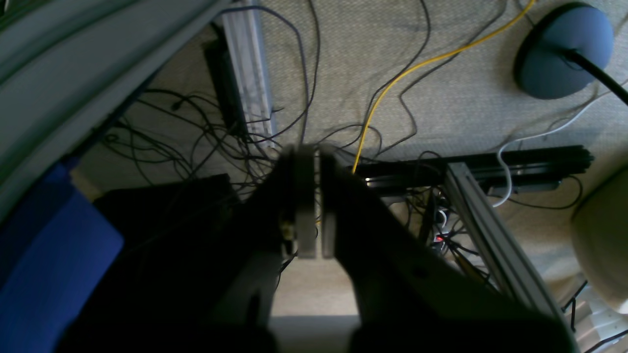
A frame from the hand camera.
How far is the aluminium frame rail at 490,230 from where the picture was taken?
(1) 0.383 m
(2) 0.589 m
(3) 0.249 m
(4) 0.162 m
2
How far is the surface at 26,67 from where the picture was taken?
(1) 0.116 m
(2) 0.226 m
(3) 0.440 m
1
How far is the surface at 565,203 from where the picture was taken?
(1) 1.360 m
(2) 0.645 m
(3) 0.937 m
3
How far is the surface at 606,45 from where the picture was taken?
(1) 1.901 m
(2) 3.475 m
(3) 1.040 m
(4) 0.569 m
4
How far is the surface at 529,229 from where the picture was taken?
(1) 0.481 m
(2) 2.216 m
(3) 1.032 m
3
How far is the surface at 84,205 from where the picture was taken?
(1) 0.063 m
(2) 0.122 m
2
